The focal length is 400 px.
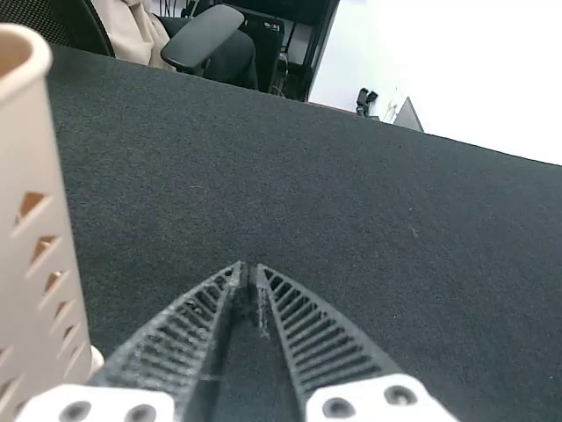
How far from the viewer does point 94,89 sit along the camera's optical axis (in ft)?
1.270

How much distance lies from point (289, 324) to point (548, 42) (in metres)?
1.211

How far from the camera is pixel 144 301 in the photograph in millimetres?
250

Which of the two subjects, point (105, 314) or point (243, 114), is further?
point (243, 114)

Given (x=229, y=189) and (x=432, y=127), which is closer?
(x=229, y=189)

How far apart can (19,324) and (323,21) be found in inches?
81.94

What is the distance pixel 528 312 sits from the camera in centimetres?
32.7

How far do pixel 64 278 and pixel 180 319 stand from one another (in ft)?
0.165

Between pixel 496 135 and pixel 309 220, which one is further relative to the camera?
pixel 496 135

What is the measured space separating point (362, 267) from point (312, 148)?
0.145m

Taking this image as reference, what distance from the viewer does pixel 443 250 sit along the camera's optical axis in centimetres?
35.3

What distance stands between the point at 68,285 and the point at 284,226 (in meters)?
0.204

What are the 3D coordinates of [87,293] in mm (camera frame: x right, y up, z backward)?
(-116, -54, -246)

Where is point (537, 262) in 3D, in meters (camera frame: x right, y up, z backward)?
(0.244, -0.053, -0.373)

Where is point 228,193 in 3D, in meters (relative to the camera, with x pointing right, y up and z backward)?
(-0.040, 0.010, -0.334)

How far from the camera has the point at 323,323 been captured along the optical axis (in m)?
0.105

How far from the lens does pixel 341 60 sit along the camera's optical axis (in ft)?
6.435

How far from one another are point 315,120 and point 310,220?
15.1 cm

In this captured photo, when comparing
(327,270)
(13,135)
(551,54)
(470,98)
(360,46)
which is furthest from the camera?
(360,46)

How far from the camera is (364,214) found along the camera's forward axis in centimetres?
35.9

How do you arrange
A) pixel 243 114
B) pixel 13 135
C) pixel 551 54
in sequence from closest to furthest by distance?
pixel 13 135 → pixel 243 114 → pixel 551 54

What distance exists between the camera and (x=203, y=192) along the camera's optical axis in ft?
1.074

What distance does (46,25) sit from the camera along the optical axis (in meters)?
0.478
